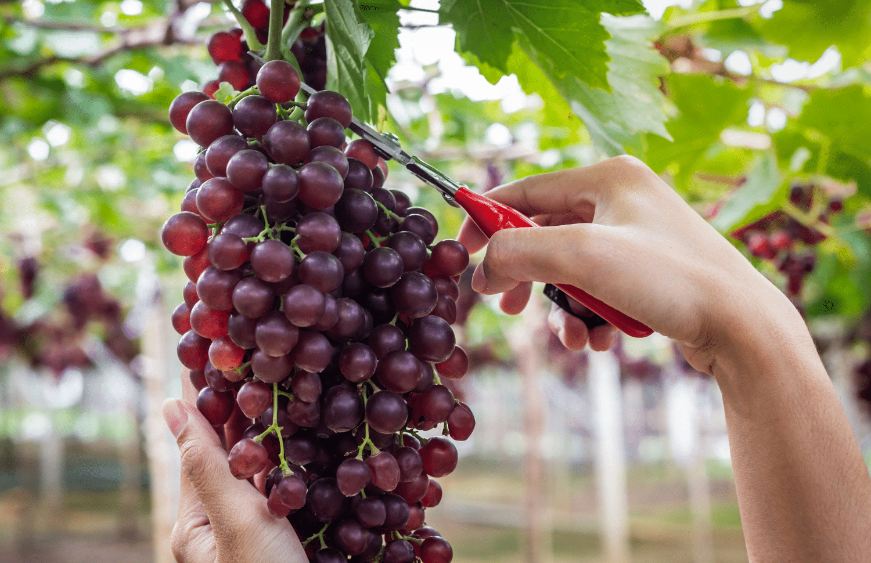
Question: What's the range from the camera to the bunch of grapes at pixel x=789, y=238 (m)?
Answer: 0.842 meters.

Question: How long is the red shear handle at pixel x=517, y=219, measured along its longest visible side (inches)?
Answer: Best guess, 4.3 inches.

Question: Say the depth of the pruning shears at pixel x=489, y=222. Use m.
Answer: About 0.416 meters from the camera.

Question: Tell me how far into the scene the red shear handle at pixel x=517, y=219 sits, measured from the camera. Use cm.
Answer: Roughly 41.6 centimeters from the viewpoint.

